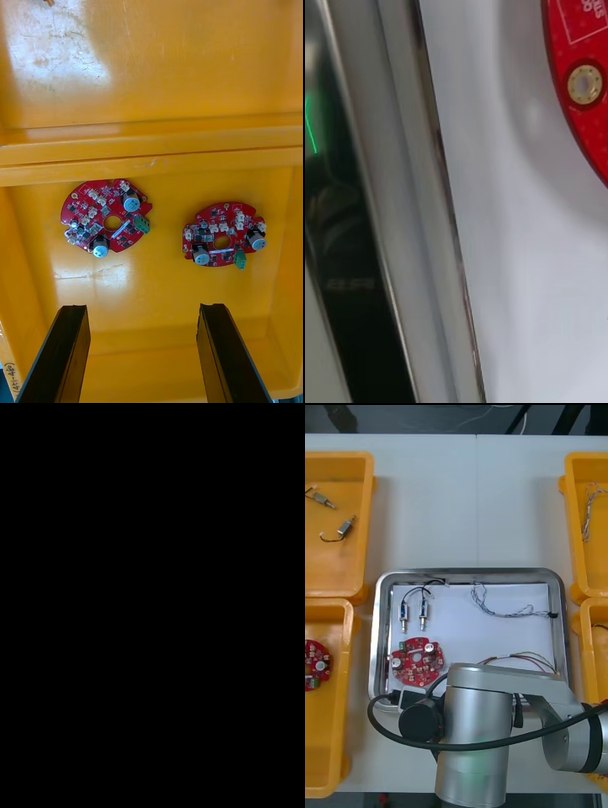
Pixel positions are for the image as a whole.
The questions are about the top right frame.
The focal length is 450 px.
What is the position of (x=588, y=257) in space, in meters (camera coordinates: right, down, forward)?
(0.029, 0.012, 0.098)

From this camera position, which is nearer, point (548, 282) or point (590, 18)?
point (590, 18)

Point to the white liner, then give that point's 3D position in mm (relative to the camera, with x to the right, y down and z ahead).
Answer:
[511,275], at (12, 16, 97)

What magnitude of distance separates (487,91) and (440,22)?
15 mm

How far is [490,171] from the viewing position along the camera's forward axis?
0.297 ft

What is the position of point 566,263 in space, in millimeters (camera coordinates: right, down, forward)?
(24, 14, 98)

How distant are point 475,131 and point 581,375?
0.065 m

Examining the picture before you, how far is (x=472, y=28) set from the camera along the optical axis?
0.273ft

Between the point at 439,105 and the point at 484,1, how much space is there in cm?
1.9

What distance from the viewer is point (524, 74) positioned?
0.086m

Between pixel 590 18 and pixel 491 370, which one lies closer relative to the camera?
pixel 590 18

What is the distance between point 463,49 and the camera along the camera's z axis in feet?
0.275

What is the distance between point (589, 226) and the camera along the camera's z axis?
0.315ft

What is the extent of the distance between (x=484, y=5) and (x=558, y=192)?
38mm

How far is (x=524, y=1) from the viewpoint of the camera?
8.3 centimetres

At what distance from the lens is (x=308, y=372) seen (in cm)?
9.9

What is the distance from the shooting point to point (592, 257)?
9.8 centimetres
